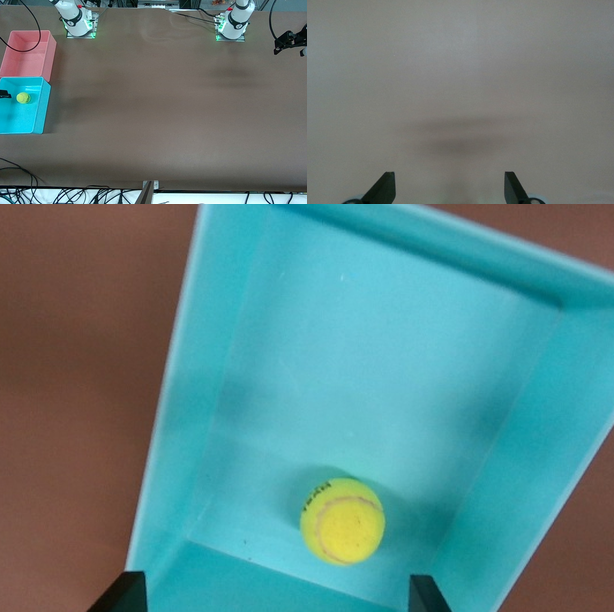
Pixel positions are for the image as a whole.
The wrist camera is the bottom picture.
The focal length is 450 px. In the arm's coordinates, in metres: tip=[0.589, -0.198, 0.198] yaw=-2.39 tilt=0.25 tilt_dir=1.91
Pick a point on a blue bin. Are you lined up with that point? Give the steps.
Blue bin: at (187, 375)
Going straight down, the gripper lands at: (319, 415)
Gap right in the picture ≈ -0.079 m
Gap up in the picture ≈ 0.046 m
Picture right, in the arm's axes = (cos(yaw), sin(yaw)) = (cos(-2.39), sin(-2.39)) = (-0.731, -0.683)
Picture up, in the arm's axes = (-sin(yaw), cos(yaw)) = (0.683, -0.731)
Move = gap right * picture right + gap up * picture up = -0.079 * (-0.731, -0.683) + 0.046 * (0.683, -0.731) = (0.089, 0.020) m
Goal = tip + move = (0.589, -0.198) + (0.089, 0.020) = (0.678, -0.178) m
Distance to move = sqrt(0.089^2 + 0.020^2) = 0.091 m
Lined up (within 0.02 m)? 0.091 >= 0.02, so no
